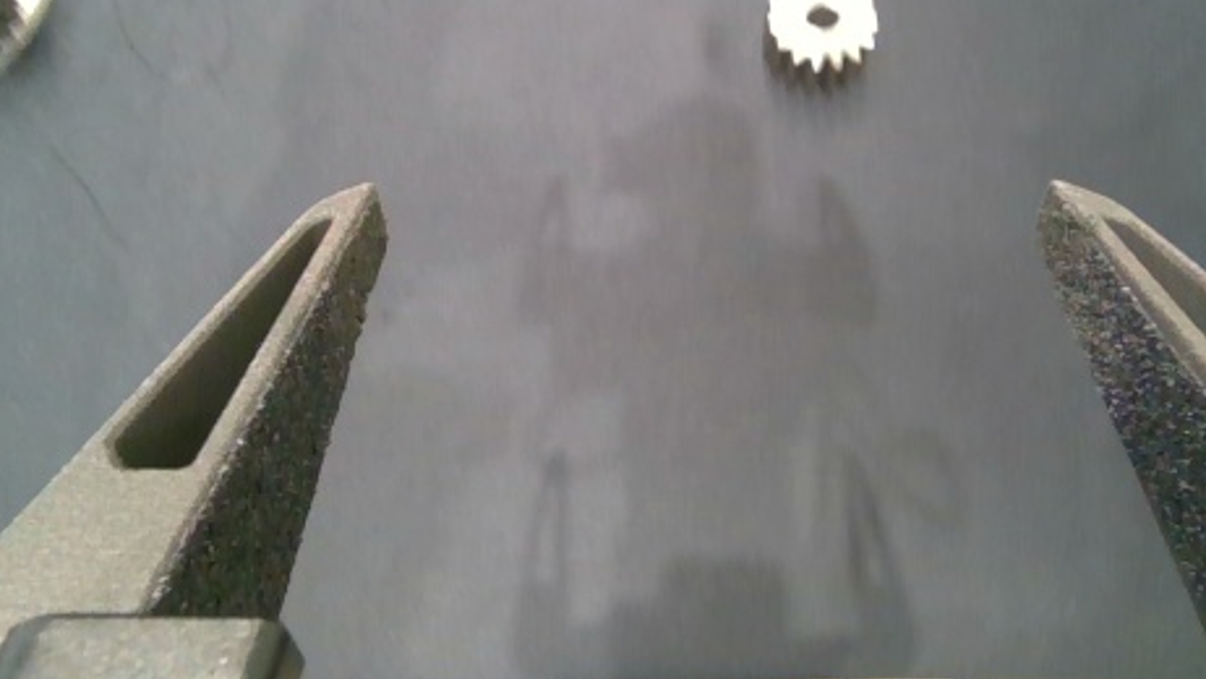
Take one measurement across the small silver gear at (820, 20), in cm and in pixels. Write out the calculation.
Real size ≈ 4.1 cm
Edges: (768, 20), (875, 20)
Apparent size = 875 − 768 = 107 px
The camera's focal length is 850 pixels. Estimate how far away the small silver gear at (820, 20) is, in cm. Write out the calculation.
Distance from the camera = focal length × real size / apparent size = 850 × 4.1 / 107 = 32.6 cm
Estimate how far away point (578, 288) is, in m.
0.324
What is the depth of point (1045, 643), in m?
0.280
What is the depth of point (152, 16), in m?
0.369
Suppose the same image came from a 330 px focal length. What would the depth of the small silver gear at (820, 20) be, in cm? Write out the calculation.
Distance from the camera = focal length × real size / apparent size = 330 × 4.1 / 107 = 12.6 cm
